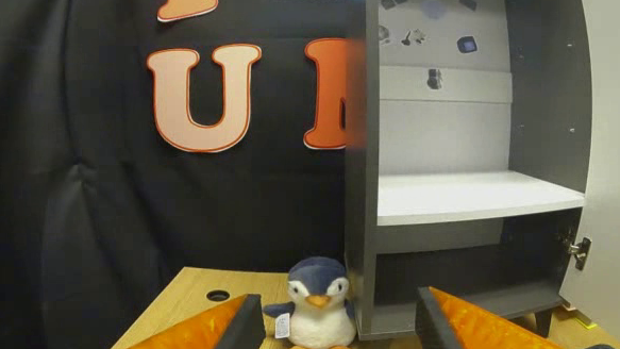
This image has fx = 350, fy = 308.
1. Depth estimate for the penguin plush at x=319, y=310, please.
Looks like 8.1 in.
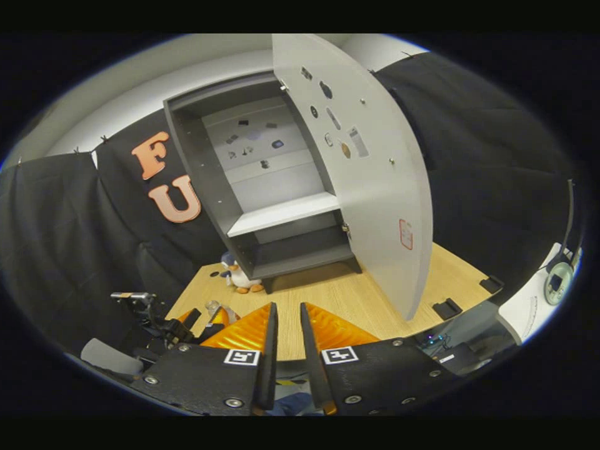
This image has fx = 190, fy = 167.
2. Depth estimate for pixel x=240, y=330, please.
Looks like 3.6 in.
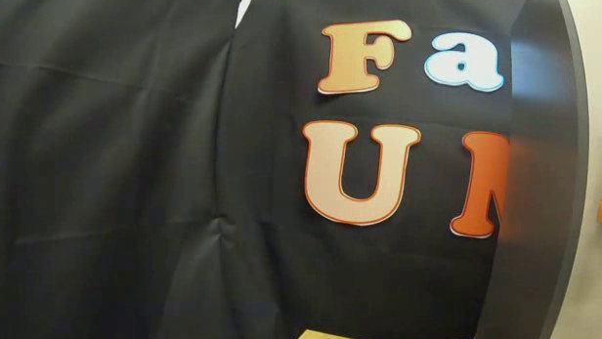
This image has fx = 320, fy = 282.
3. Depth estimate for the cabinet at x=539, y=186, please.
Looks like 16.6 in.
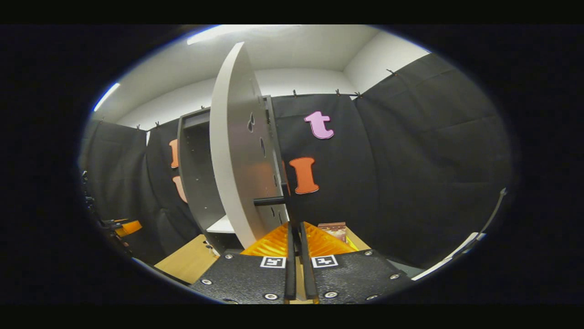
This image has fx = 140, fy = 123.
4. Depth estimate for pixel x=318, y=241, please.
Looks like 4.1 in.
